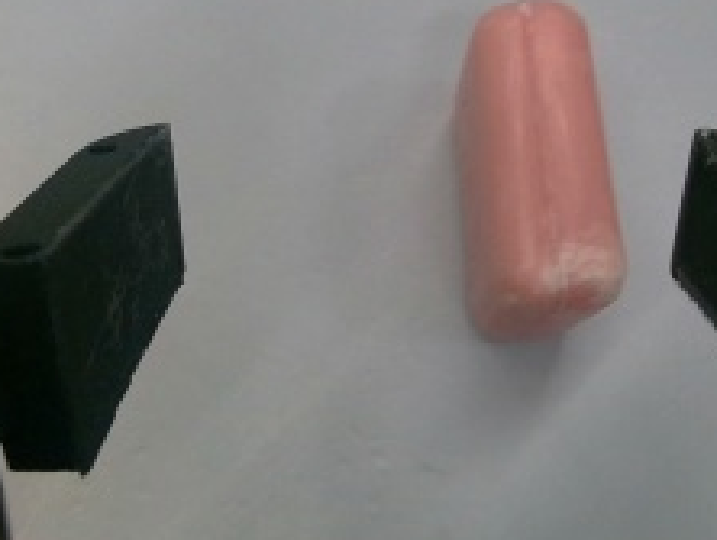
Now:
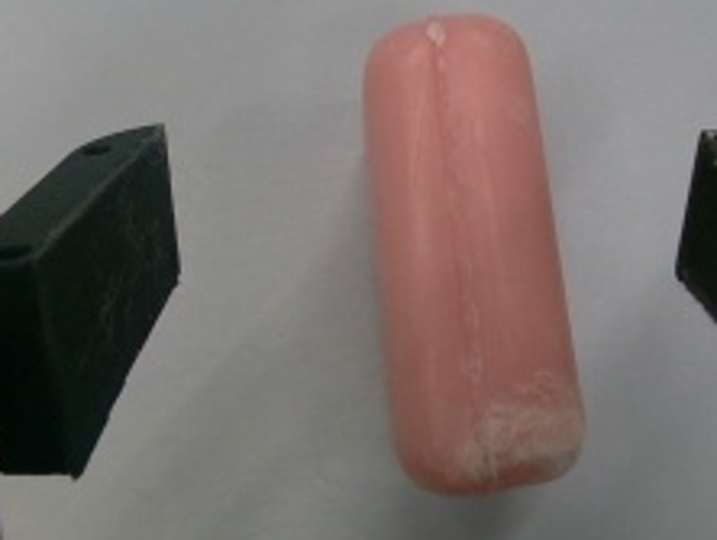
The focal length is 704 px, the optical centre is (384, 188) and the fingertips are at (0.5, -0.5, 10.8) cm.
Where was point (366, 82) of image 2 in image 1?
[474, 47]
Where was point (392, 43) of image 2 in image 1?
[494, 18]
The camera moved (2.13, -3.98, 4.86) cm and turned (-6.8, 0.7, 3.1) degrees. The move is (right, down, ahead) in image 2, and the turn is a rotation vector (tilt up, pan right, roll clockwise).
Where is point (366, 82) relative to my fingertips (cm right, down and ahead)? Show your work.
In image 1: (474, 47)
Lens distortion: small
Without the rotation = (474, 47) rotated by (6.8, -0.7, -3.1) degrees = (458, -47)
Parallax in y = -47 - 82 = -129 px
Pixels from centre = -47 - 188 = -235 px
Depth = (focal length * move down - pixels from centre * move ahead) / parallax = (704 * (-3.98) - (-235) * 4.86) / (-129) = (-2801.92 - (-1142.1)) / (-129) = -1659.82 / (-129) = 12.9 cm
Right of the camera = (x - centre x) * depth / focal length = (366 - 384) * 12.9 / 704 = -0.3 cm
Down from the camera = (y - centre y) * depth / focal length = (82 - 188) * 12.9 / 704 = -1.9 cm
Offset = (right, down, depth) - fingertips = (-0.3, -1.9, 12.9) - (0.5, -0.5, 10.8) = (-0.8, -1.4, 2.1) cm
Would the fingertips close on that exact spot? no
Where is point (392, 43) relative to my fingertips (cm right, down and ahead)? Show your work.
In image 1: (494, 18)
Lens distortion: small
Without the rotation = (494, 18) rotated by (6.8, -0.7, -3.1) degrees = (477, -79)
Parallax in y = -79 - 43 = -122 px
Pixels from centre = -79 - 188 = -267 px
Depth = (focal length * move down - pixels from centre * move ahead) / parallax = (704 * (-3.98) - (-267) * 4.86) / (-122) = (-2801.92 - (-1297.62)) / (-122) = -1504.3 / (-122) = 12.3 cm
Right of the camera = (x - centre x) * depth / focal length = (392 - 384) * 12.3 / 704 = 0.1 cm
Down from the camera = (y - centre y) * depth / focal length = (43 - 188) * 12.3 / 704 = -2.5 cm
Offset = (right, down, depth) - fingertips = (0.1, -2.5, 12.3) - (0.5, -0.5, 10.8) = (-0.4, -2.0, 1.5) cm
Would the fingertips close on that exact spot? no
